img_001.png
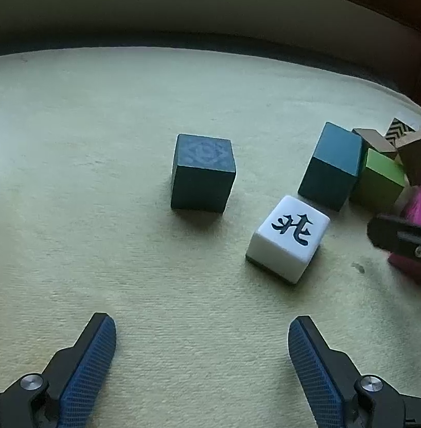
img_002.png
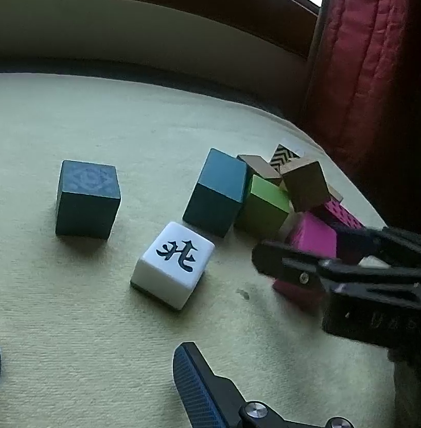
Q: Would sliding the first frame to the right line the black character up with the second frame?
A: No.
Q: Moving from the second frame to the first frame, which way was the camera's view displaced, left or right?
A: Left.
